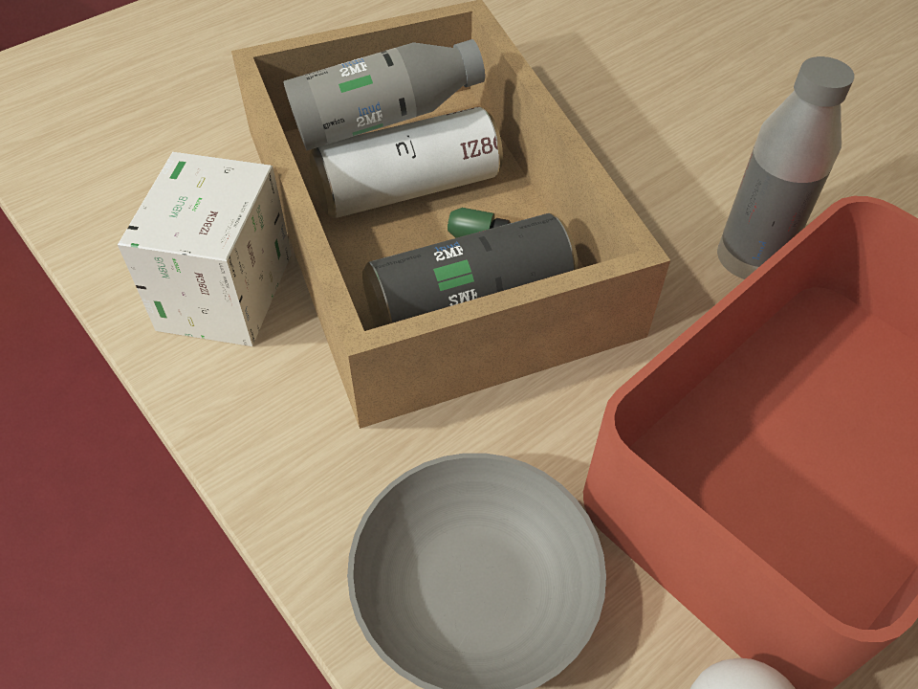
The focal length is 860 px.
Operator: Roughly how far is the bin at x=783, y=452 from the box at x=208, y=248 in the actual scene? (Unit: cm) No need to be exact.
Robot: 36 centimeters
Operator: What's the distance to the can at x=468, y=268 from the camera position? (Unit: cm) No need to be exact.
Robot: 53 centimeters
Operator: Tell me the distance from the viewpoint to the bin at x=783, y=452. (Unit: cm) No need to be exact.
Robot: 51 centimeters
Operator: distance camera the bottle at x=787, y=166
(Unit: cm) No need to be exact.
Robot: 52 centimeters
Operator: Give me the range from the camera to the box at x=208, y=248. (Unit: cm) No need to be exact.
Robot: 50 centimeters
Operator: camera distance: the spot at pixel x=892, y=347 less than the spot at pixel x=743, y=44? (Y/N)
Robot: Y
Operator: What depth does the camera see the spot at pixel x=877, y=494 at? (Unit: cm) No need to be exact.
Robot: 50 centimeters
